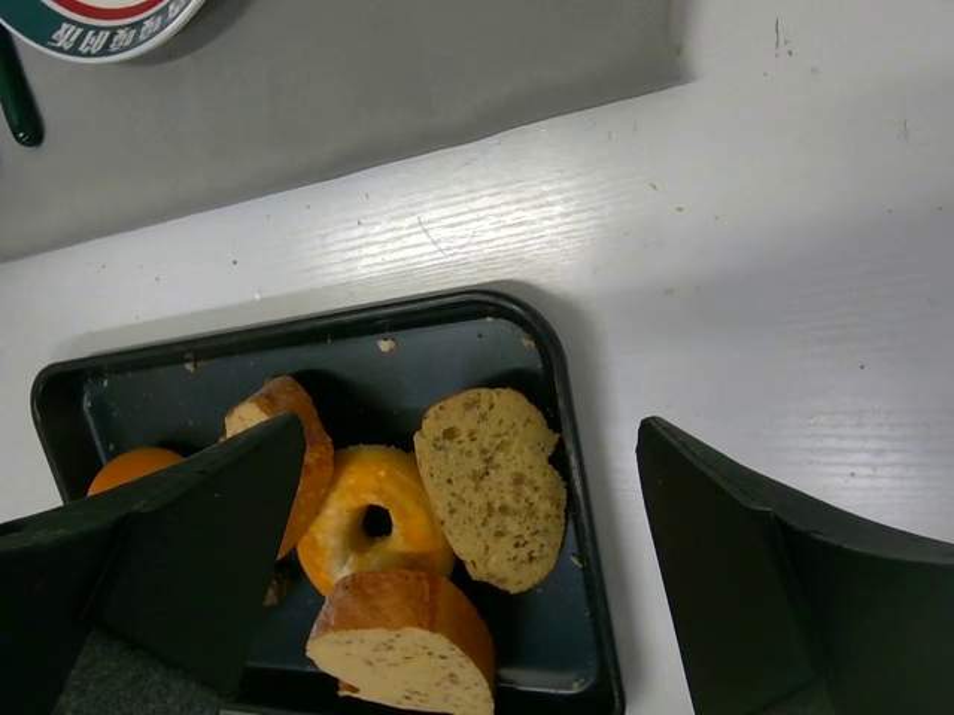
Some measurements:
(1) What's the depth to the doughnut near (376, 525)?
a: 30.5 cm
b: 47.7 cm
c: 19.5 cm
Solution: a
(2) check: width of the bread slice near (485, 443) < 10 cm?
a: Yes
b: No
Solution: a
(3) Where along the depth axis is the thick slice near (283, 395), counting from the camera?
a: 28.5 cm
b: 114.4 cm
c: 57.1 cm
Solution: a
